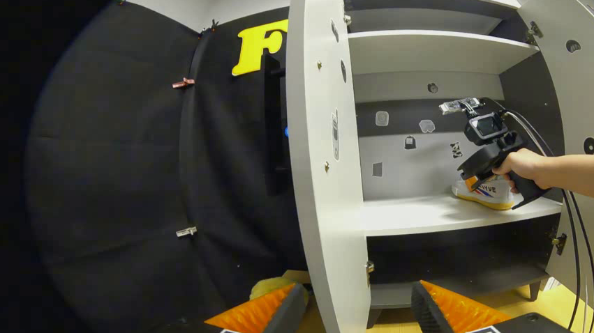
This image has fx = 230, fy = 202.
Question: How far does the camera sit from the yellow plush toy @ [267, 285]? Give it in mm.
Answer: Around 544 mm.

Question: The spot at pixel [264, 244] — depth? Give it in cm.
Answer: Around 84.8 cm.

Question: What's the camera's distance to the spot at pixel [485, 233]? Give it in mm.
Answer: Around 465 mm.

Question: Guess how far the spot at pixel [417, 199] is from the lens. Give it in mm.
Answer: Around 526 mm.

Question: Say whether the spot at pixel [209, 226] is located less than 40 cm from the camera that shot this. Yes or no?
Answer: No.

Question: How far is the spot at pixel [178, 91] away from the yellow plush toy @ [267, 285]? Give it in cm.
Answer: Around 94.6 cm.

